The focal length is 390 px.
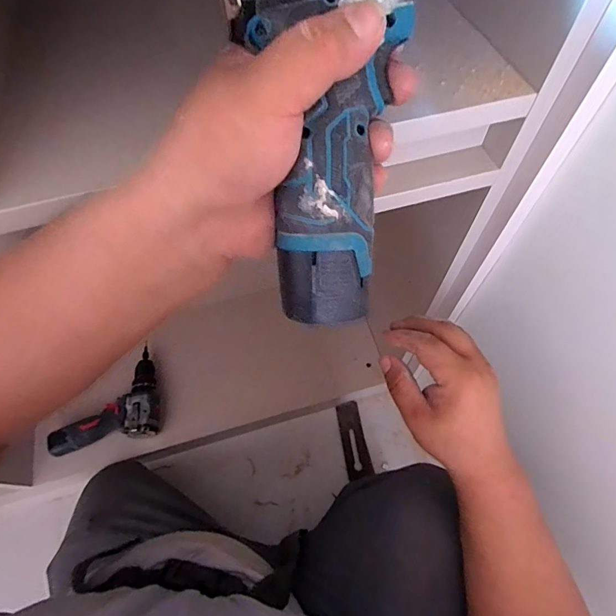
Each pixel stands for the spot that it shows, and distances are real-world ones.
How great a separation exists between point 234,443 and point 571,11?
0.863 meters

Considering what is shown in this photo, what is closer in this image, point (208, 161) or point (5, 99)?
point (208, 161)

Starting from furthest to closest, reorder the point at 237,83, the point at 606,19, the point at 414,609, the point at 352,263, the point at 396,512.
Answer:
1. the point at 396,512
2. the point at 414,609
3. the point at 606,19
4. the point at 352,263
5. the point at 237,83

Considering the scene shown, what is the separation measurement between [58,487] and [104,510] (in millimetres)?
318

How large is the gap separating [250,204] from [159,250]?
1.95 inches

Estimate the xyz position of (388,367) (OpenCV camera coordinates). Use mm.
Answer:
(74, 54, 354)

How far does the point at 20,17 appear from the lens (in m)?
0.341

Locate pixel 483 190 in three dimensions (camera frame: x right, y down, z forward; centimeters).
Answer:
(15.9, -10.6, 34.9)

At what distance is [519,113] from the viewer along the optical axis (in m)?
0.282

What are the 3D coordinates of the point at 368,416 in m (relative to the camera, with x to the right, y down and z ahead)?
(0.138, 0.244, 0.880)

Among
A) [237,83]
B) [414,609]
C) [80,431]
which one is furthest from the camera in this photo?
[80,431]

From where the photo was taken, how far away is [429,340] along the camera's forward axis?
0.337 meters

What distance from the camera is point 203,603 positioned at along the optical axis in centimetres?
31.8

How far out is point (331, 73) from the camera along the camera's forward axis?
0.166m

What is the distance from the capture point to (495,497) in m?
0.311

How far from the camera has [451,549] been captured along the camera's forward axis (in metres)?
0.346

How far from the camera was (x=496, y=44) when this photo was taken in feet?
0.981

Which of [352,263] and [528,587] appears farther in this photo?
[528,587]

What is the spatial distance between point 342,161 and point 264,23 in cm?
6.8

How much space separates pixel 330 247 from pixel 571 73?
0.223 metres

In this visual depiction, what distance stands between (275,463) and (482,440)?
2.037ft

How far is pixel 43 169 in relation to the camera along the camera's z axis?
295mm

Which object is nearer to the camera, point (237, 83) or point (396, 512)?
point (237, 83)
